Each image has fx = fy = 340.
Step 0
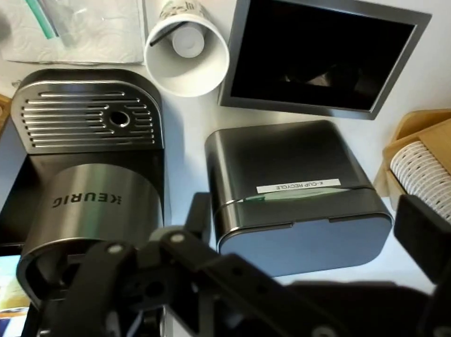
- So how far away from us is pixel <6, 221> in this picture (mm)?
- 464 millimetres
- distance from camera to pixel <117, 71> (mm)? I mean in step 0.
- 479 millimetres
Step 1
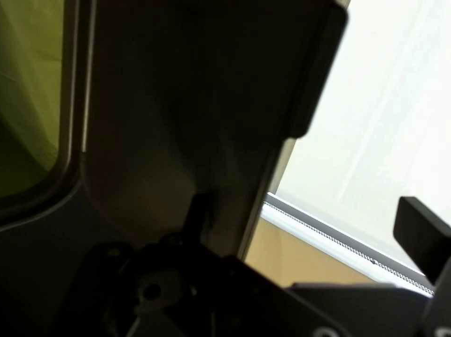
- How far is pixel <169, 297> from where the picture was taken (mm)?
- 116 millimetres
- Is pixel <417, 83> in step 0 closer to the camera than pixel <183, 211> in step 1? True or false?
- false
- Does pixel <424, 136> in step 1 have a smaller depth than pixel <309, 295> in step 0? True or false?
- false
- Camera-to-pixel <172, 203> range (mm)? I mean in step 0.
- 690 millimetres
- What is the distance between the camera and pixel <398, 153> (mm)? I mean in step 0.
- 621 millimetres
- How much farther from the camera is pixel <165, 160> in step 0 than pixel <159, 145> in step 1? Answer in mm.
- 405 millimetres
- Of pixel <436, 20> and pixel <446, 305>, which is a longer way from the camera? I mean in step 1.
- pixel <436, 20>
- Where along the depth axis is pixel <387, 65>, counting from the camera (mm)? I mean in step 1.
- 641 millimetres
